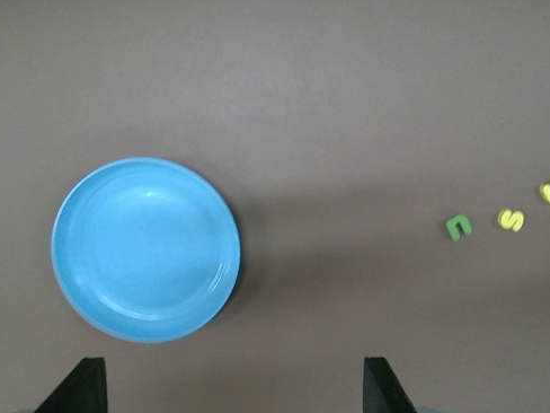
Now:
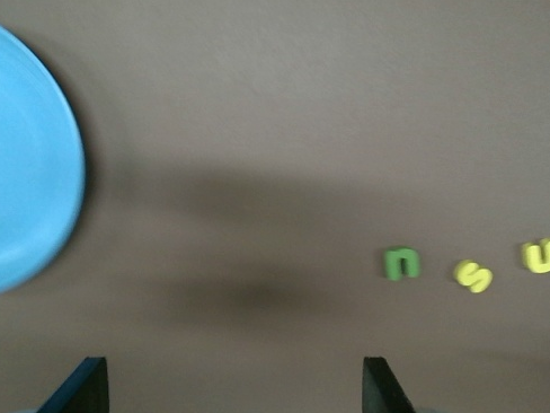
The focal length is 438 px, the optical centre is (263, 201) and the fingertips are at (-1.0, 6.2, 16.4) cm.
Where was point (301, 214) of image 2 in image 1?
[379, 213]
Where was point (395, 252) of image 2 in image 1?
[451, 220]
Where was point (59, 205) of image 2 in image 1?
[226, 245]
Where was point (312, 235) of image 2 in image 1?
[391, 225]
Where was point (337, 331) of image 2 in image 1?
[428, 288]
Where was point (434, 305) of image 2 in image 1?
[490, 248]
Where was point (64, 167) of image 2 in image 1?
[221, 220]
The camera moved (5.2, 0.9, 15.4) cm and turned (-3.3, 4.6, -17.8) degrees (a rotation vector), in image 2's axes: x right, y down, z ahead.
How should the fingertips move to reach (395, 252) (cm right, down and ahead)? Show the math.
Match in image 1: (451, 220)
Lens distortion: small
Without the rotation = (451, 220) rotated by (3.3, -4.6, 17.8) degrees = (400, 244)
Parallax in y = 244 - 252 = -8 px, too small to triangulate
Estimated depth ~ 33.0 cm
Right of the camera = (x - centre x) * depth / focal length = (395 - 263) * 33.0 / 438 = 9.9 cm
Down from the camera = (y - centre y) * depth / focal length = (252 - 201) * 33.0 / 438 = 3.8 cm
Offset = (right, down, depth) - fingertips = (9.9, 3.8, 33.0) - (-1.0, 6.2, 16.4) = (10.9, -2.4, 16.6) cm
Is that point where the fingertips would close? no
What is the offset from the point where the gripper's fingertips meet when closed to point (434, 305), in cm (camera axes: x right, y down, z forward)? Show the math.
Match in image 1: (490, 248)
Lens distortion: small
Without the rotation = (490, 248) rotated by (3.3, -4.6, 17.8) degrees = (426, 281)
Parallax in y = 281 - 305 = -24 px
Pixels from centre = 281 - 201 = 80 px
Depth = (focal length * move down - pixels from centre * move ahead) / parallax = (438 * 0.9 - 80 * 15.4) / (-24) = (394.2 - 1232) / (-24) = -837.8 / (-24) = 34.9 cm
Right of the camera = (x - centre x) * depth / focal length = (434 - 263) * 34.9 / 438 = 13.6 cm
Down from the camera = (y - centre y) * depth / focal length = (305 - 201) * 34.9 / 438 = 8.3 cm
Offset = (right, down, depth) - fingertips = (13.6, 8.3, 34.9) - (-1.0, 6.2, 16.4) = (14.6, 2.1, 18.5) cm
Is that point where the fingertips would close? no
